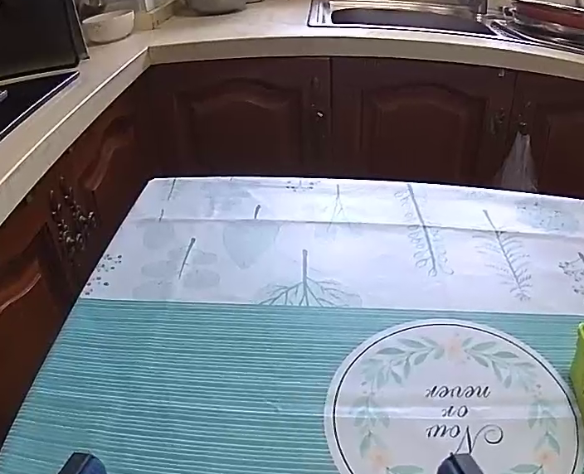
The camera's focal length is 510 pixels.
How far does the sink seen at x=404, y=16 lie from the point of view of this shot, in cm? Approx. 113.6 cm
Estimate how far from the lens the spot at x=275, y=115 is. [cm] Approx. 97.2 cm
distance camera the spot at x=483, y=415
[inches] Approx. 13.6 in
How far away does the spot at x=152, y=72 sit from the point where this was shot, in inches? Approx. 36.5 in
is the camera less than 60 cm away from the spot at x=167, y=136 No
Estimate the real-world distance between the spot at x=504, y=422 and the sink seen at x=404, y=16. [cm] Approx. 104.8 cm
